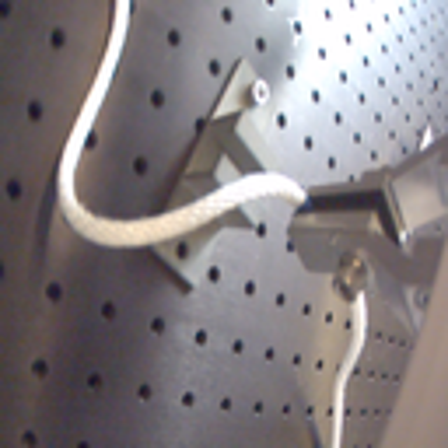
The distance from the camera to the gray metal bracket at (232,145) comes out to 16 cm.
